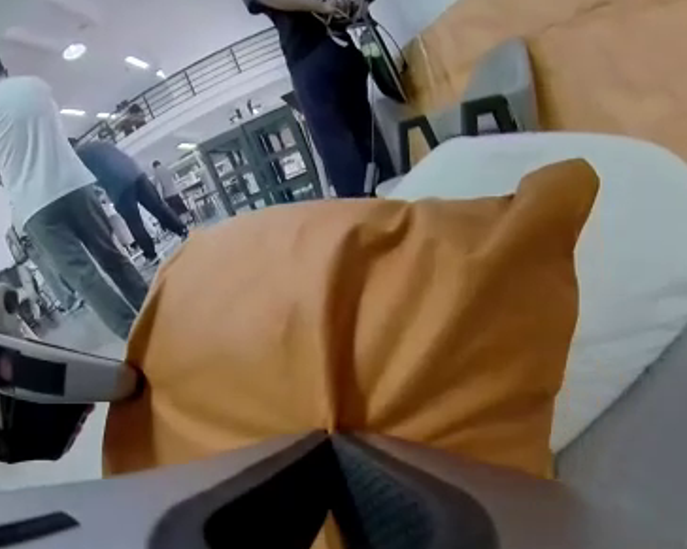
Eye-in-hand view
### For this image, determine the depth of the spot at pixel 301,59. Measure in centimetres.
117.6 cm.

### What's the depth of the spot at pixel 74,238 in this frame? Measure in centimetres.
96.4 cm.

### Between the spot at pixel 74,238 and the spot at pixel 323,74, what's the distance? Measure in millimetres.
1367 mm.

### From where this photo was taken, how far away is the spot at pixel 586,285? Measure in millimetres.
257 mm.

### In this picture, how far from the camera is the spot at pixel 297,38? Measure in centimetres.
111.8 cm.

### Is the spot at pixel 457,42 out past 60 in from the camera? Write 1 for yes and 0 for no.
0

